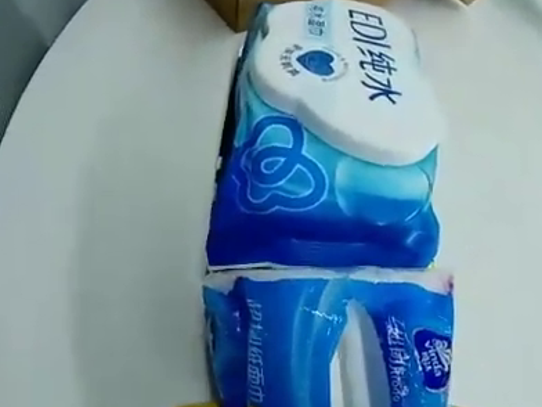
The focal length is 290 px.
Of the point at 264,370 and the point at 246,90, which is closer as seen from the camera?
the point at 264,370

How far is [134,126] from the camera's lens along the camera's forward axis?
6.75 inches

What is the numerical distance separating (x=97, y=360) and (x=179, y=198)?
98 mm

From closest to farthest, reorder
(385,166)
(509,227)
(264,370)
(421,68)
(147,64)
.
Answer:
(264,370) < (385,166) < (421,68) < (509,227) < (147,64)

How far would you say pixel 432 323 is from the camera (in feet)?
0.24

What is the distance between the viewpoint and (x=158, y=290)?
0.14 metres

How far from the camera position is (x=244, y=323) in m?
0.08

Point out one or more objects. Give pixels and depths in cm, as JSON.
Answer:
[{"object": "blue wet-wipe pack", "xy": [326, 136], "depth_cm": 9.0}, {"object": "crinkly blue tissue pack", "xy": [332, 400], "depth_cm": 6.6}]

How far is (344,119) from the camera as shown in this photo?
0.09 metres

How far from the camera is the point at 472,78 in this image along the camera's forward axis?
20.5cm

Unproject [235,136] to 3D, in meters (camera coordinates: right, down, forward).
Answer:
(-0.013, -0.024, 0.101)

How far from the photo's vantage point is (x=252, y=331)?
74 mm

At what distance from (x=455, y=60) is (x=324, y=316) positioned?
0.27m

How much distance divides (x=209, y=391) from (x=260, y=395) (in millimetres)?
70

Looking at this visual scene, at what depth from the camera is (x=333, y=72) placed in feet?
0.32

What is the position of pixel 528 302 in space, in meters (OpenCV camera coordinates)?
(0.173, 0.058, 0.132)

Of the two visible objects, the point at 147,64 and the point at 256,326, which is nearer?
the point at 256,326

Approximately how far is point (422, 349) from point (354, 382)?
23mm
